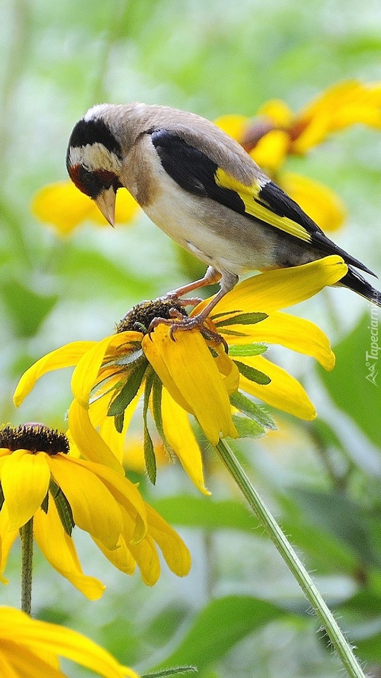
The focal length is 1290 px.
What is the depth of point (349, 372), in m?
0.50
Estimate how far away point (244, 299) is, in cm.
41.2
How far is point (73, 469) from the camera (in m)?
0.38
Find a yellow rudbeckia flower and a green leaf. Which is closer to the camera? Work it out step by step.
Yellow rudbeckia flower: at (192, 367), depth ≈ 38.9 cm
Green leaf: at (221, 629), depth ≈ 47.6 cm
Compare the depths: 38.9 < 47.6
Answer: yellow rudbeckia flower
